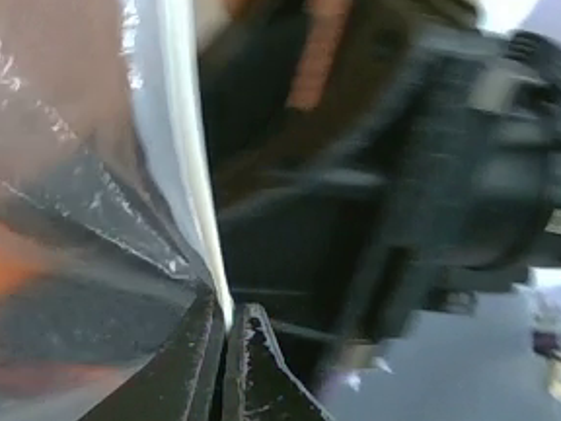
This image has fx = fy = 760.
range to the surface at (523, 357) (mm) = 787
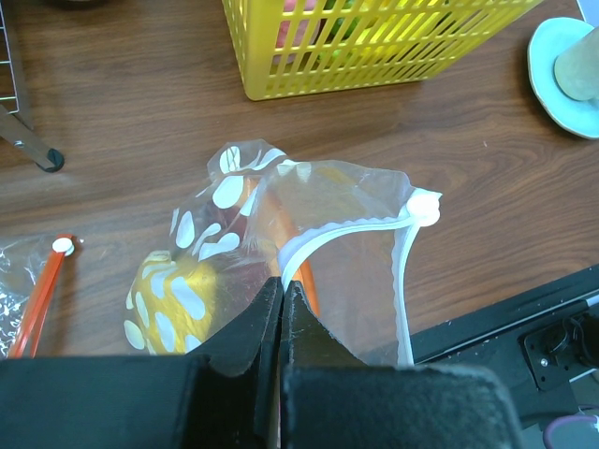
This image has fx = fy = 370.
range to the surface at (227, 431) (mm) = 51
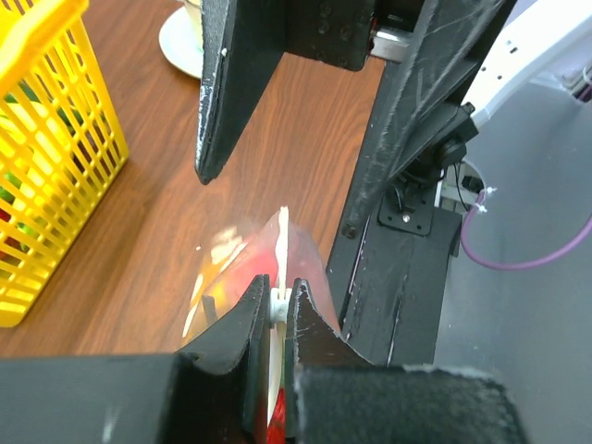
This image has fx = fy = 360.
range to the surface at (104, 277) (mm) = 434
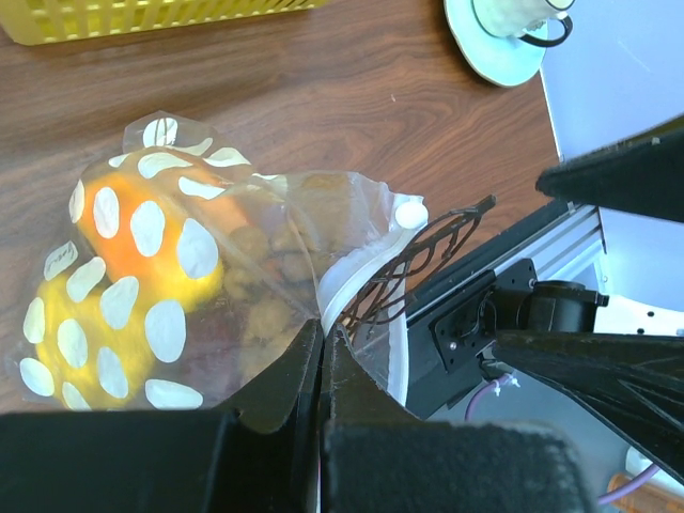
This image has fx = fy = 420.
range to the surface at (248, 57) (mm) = 371
